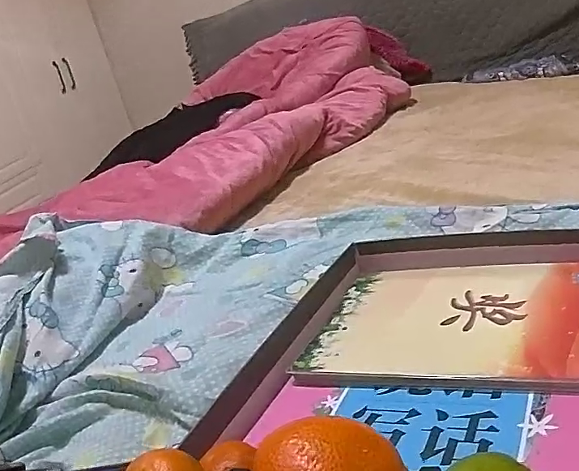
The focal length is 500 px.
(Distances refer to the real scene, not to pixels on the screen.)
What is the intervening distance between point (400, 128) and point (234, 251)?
2.224ft

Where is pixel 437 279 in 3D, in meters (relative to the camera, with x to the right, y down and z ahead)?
(0.114, 0.032, 0.373)

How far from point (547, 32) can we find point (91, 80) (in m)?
2.381

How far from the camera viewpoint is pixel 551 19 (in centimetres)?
160.3

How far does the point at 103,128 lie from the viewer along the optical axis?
277.1cm

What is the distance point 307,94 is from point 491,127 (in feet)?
2.484

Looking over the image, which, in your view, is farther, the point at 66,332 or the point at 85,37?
the point at 85,37

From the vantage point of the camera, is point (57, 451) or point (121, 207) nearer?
point (57, 451)

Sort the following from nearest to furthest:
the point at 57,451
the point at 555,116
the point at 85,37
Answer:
the point at 57,451, the point at 555,116, the point at 85,37

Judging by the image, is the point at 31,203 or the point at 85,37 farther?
the point at 85,37

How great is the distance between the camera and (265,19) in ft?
7.224

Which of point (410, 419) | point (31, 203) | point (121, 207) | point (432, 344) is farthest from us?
point (31, 203)

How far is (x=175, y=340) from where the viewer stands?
424 millimetres

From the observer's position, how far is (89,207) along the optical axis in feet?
2.392

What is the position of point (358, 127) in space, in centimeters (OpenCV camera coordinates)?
(15.3, -25.4, 113.5)

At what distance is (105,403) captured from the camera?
0.368 m

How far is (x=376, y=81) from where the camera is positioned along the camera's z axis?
143.7 cm

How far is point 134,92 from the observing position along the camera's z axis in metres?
2.847

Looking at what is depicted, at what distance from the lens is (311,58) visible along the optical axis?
67.11 inches

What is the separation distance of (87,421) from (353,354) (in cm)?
22.3

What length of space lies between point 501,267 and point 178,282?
0.358 m

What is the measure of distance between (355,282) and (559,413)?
22.0cm

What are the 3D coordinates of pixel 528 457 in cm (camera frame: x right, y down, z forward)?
(11.3, 10.0, 19.7)
